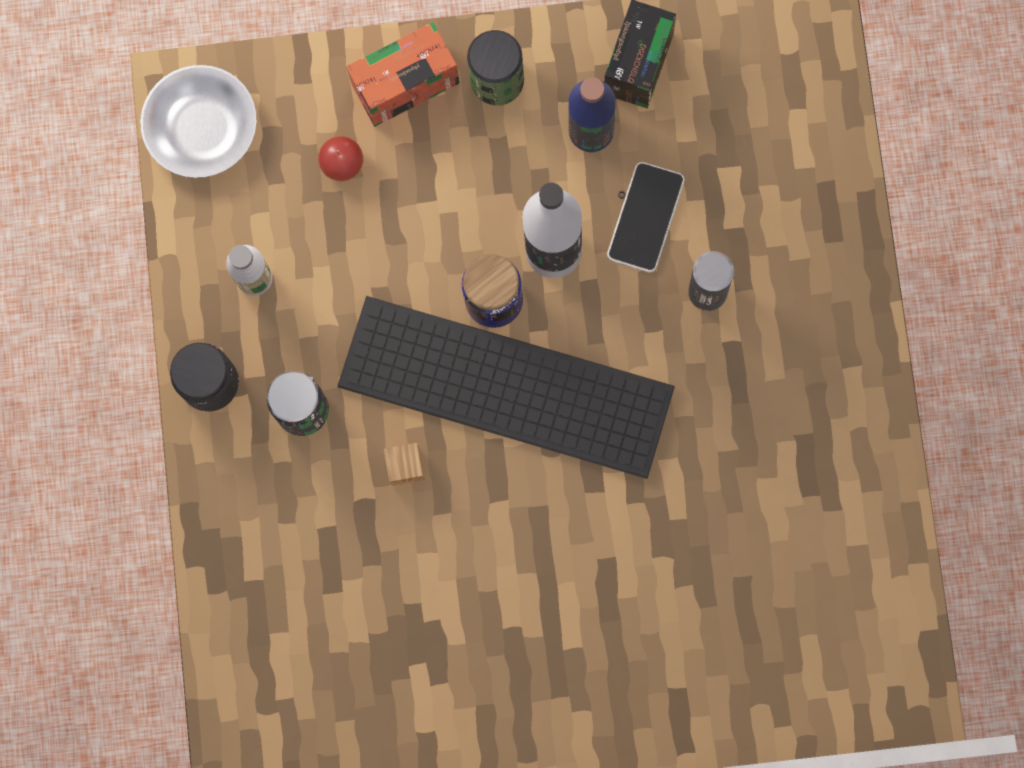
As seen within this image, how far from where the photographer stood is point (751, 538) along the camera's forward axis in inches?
118.98

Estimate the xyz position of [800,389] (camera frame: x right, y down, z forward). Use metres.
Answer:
(0.387, 0.007, 3.055)

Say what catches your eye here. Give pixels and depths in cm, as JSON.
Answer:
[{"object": "jar", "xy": [204, 376], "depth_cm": 298.4}, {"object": "bowl", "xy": [198, 121], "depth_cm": 314.0}]

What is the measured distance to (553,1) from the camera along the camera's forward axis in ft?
12.58

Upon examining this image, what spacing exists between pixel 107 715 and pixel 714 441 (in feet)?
3.89

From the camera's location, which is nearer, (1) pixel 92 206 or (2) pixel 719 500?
(2) pixel 719 500

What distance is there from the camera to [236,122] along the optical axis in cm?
313.5

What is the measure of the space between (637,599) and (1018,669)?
89.6cm

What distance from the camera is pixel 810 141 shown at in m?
3.11

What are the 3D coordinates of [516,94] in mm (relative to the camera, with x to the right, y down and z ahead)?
(6, -396, 3119)

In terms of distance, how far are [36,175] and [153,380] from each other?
40.5cm

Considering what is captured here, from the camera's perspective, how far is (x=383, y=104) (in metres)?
3.06

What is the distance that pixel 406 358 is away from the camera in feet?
10.04

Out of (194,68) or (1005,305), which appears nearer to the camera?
(194,68)

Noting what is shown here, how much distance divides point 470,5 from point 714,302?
102.9cm

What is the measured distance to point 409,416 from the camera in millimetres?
3064

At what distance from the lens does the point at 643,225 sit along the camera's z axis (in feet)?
10.14
